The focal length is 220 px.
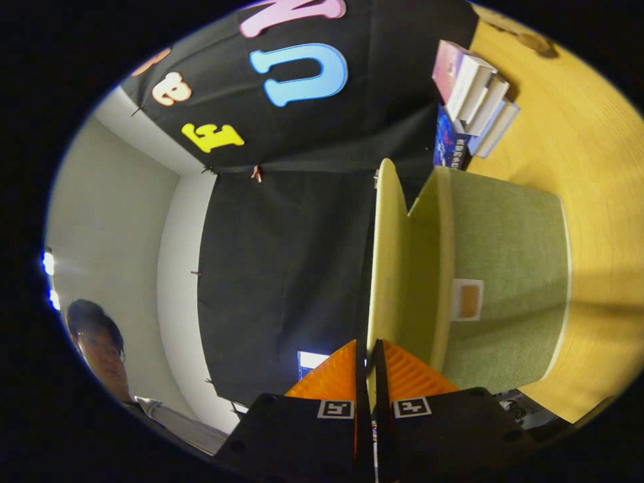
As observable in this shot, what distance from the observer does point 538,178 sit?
179 millimetres

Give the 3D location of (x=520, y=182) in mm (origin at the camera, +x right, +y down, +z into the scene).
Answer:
(297, -114, 225)

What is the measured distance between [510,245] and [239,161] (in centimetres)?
151.3

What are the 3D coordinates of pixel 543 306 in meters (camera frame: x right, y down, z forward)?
(0.206, 0.071, 0.119)

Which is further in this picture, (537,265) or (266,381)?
(266,381)

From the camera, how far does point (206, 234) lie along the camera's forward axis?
1.473 metres

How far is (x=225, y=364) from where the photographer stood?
1.261 metres

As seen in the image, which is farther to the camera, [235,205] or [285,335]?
[235,205]

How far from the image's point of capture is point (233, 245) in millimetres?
1354

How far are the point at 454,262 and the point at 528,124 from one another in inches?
11.68

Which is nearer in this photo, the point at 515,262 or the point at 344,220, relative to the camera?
the point at 515,262

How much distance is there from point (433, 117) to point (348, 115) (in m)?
0.351

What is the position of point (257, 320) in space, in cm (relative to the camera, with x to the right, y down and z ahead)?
(-40.9, 52.5, 120.7)

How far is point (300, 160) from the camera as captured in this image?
3.953 feet

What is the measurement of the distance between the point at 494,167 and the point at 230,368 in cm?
184.0

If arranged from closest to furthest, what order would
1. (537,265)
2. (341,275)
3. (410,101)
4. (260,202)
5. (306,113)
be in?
1. (537,265)
2. (410,101)
3. (306,113)
4. (341,275)
5. (260,202)

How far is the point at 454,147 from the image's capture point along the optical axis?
14.70 inches

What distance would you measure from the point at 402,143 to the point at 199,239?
152.0cm

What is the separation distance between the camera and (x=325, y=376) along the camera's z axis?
0.293 ft

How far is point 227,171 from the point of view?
4.901ft

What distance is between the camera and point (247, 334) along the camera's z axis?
122.0 centimetres

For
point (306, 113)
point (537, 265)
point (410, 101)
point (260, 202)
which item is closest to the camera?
point (537, 265)

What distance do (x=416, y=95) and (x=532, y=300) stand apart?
82.3cm
